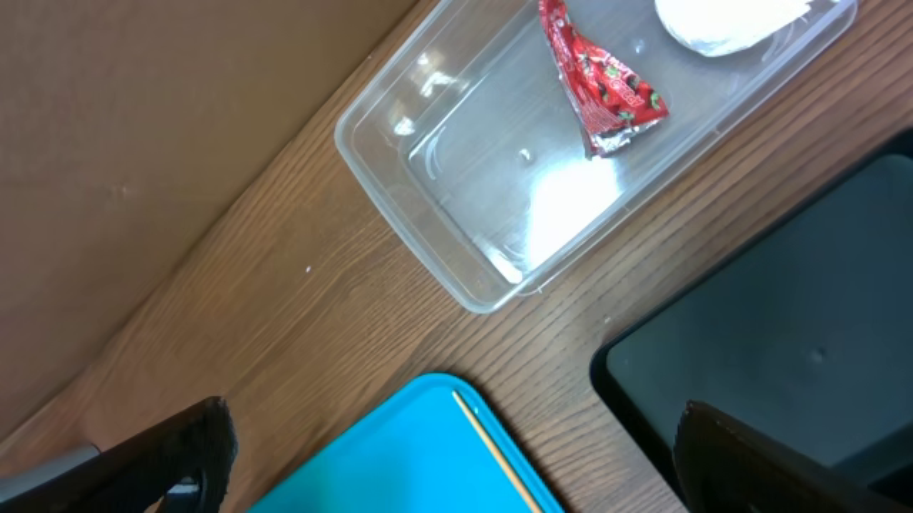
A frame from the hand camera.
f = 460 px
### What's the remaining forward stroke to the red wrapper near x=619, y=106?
12 inches

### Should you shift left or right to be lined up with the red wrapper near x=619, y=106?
right

